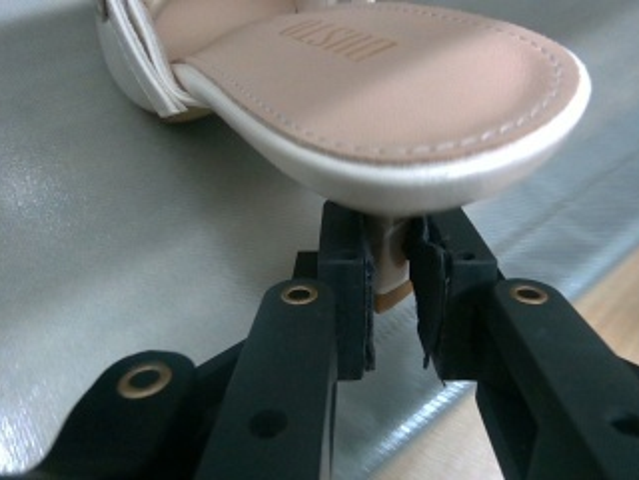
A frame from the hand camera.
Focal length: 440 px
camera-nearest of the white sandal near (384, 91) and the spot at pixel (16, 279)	the white sandal near (384, 91)
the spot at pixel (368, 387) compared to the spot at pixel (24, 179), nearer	the spot at pixel (368, 387)
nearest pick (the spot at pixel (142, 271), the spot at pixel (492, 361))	the spot at pixel (492, 361)
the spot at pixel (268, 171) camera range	16.8 centimeters
